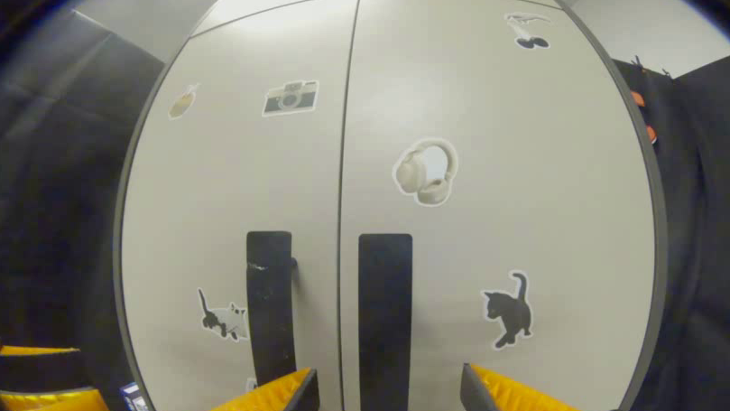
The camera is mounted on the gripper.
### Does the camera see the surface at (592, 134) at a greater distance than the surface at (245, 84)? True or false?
False

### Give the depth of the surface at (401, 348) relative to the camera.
~14.3 centimetres

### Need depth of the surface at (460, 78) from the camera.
~20.4 centimetres

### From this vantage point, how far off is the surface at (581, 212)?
~16.3 centimetres

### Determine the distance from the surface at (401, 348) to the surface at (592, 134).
~23.0 centimetres

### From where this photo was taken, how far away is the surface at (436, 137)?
~19.5 centimetres

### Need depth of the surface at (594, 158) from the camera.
~16.9 centimetres

